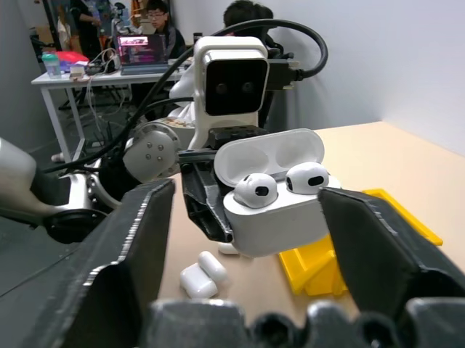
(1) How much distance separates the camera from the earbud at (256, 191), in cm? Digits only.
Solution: 11.9
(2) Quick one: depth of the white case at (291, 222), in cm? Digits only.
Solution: 12.4
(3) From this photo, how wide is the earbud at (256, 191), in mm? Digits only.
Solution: 18
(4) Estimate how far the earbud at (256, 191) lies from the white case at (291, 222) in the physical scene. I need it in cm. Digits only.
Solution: 2.2
